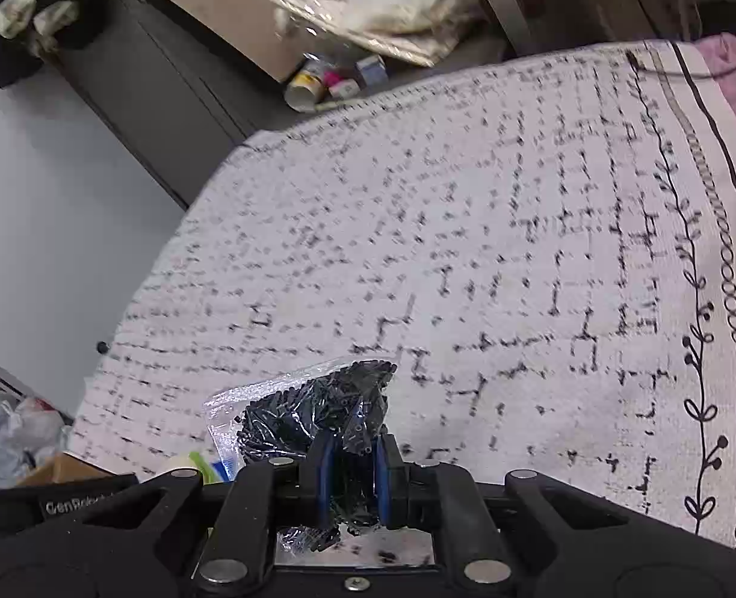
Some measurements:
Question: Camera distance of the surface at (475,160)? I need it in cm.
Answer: 38.4 cm

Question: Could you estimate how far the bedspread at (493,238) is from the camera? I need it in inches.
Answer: 12.3 in

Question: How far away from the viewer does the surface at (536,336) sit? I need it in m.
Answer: 0.239 m

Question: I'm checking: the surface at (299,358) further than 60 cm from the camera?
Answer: No

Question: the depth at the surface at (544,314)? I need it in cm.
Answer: 24.7 cm

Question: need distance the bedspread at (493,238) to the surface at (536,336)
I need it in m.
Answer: 0.098 m

